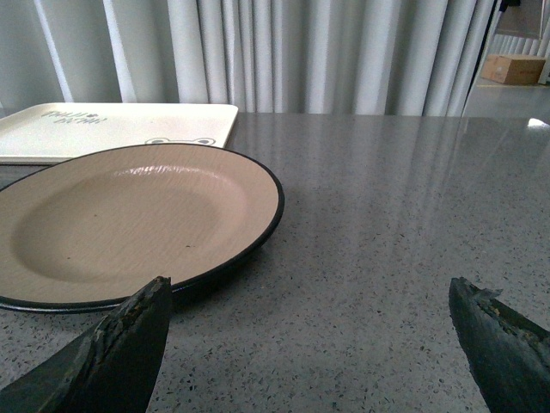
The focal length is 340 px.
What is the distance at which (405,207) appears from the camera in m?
0.354

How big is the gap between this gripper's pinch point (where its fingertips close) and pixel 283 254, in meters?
0.184

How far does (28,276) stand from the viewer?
0.204m

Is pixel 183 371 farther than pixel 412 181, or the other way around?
pixel 412 181

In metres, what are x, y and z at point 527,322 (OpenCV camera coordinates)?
(0.058, 0.026, 0.078)

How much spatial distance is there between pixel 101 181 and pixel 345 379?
27.3cm

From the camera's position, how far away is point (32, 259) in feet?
0.767

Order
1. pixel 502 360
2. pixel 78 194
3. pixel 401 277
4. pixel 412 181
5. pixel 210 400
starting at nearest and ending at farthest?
1. pixel 502 360
2. pixel 210 400
3. pixel 401 277
4. pixel 78 194
5. pixel 412 181

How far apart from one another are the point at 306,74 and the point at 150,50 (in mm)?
298

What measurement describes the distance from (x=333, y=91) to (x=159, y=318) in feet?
2.139

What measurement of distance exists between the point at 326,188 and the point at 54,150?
0.389 meters

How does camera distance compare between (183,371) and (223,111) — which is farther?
(223,111)

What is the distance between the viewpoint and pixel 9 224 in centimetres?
25.2

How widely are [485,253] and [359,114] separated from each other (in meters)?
0.449

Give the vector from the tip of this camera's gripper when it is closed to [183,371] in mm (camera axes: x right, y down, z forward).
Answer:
(-59, 67, 89)

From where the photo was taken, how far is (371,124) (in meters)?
0.626

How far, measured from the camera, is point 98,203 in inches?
12.15

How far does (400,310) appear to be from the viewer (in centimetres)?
23.1

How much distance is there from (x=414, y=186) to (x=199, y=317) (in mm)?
293

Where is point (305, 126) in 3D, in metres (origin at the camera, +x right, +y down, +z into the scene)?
(0.053, -0.147, 0.602)

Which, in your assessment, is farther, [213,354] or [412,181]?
[412,181]

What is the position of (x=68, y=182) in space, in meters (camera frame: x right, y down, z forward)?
(-0.187, -0.025, 0.307)

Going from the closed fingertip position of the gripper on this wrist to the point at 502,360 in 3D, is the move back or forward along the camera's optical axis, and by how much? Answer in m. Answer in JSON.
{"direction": "back", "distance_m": 0.023}

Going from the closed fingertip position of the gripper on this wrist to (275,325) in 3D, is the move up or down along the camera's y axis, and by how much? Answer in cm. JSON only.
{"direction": "down", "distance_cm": 5.1}

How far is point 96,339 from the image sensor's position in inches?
2.82

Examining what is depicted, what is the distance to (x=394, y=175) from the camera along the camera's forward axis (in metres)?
0.425

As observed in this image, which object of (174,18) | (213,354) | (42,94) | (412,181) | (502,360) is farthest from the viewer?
(42,94)
